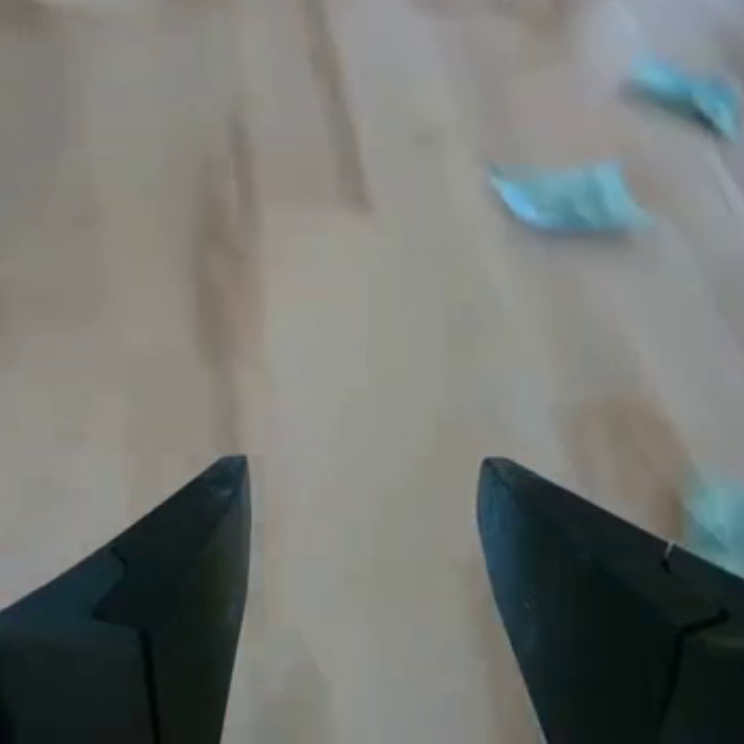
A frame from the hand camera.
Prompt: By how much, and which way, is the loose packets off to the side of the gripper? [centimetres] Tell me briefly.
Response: Just about 9.0 cm to the right.

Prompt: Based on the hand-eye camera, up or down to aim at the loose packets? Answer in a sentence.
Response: Move up in the image.

